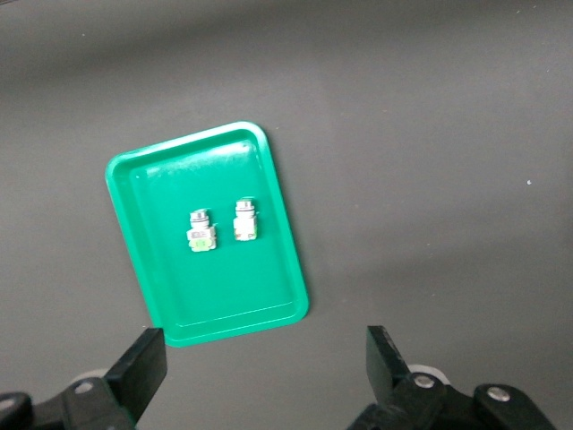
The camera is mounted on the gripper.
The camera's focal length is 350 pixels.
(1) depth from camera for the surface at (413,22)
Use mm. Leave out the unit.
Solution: 509
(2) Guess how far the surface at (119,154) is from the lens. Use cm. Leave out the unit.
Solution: 53.9
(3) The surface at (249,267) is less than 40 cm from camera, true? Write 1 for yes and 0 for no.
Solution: 0
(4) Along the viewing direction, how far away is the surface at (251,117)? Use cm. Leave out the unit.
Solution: 54.5
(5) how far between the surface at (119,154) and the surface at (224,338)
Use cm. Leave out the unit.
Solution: 34.1
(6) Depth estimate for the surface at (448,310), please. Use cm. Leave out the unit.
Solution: 57.7
